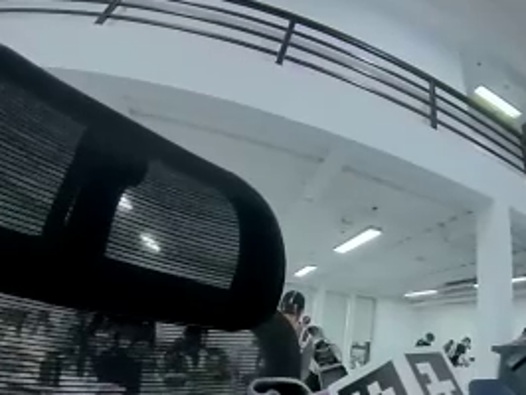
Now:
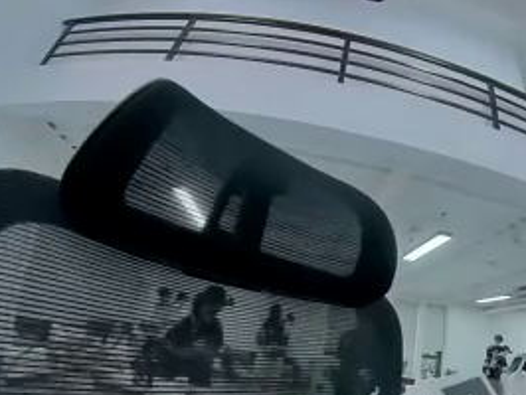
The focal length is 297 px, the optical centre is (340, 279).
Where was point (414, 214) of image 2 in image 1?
[344, 206]
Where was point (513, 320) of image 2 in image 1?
[438, 314]
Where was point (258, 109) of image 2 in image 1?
[186, 84]
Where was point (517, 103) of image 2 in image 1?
[456, 105]
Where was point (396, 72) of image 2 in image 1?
[338, 60]
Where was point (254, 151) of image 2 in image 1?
[96, 120]
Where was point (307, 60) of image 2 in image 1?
[247, 37]
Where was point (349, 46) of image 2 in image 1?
[292, 28]
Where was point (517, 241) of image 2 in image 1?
[445, 239]
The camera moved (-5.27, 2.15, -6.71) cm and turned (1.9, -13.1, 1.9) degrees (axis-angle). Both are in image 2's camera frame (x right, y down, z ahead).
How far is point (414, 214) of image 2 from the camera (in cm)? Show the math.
Match in image 1: (344, 206)
Lens distortion: small
Corrected for the turn = (344, 206) rotated by (-1.9, 13.1, -1.9) degrees = (411, 213)
Shift in x = 411 − 414 = -3 px, too small to triangulate
Depth ≈ 324.6 cm
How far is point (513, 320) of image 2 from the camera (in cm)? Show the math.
Match in image 1: (438, 314)
Lens distortion: too large to triangulate
Depth ≈ 486.3 cm
